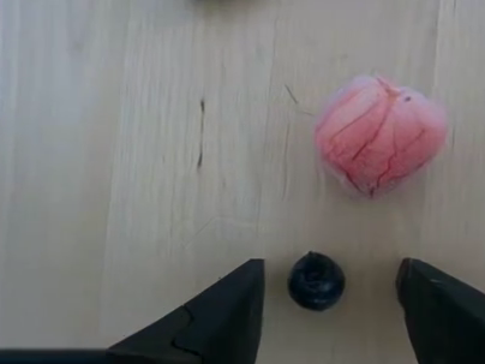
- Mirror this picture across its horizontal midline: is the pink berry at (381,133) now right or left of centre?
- Right.
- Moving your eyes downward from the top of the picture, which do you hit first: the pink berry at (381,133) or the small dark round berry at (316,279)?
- The pink berry.
